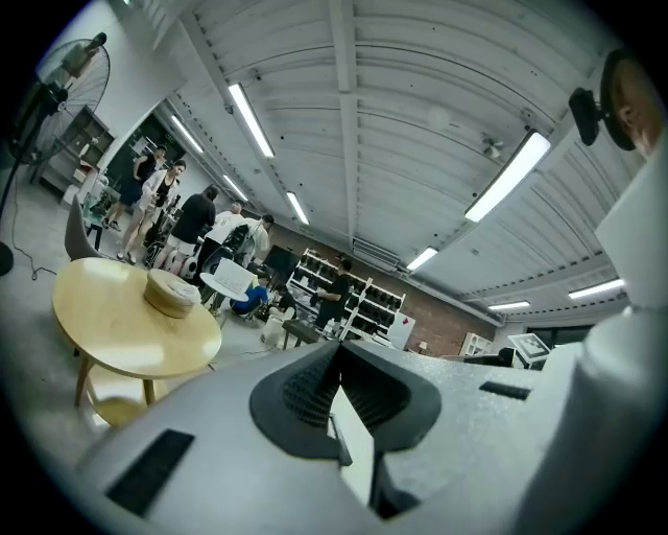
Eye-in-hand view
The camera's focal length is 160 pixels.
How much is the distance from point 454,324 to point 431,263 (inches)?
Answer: Going straight from point 454,324 to point 431,263 covers 90.3 in.
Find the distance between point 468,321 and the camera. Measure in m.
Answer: The camera is separated from point 468,321 by 3.991 m.
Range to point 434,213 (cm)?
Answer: The distance from the camera to point 434,213 is 217.9 cm.
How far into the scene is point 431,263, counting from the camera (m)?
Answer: The distance from the camera to point 431,263 is 3.564 m.
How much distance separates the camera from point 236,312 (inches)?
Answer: From where the picture was taken, point 236,312 is about 91.2 in away.
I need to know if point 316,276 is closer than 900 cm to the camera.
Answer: yes
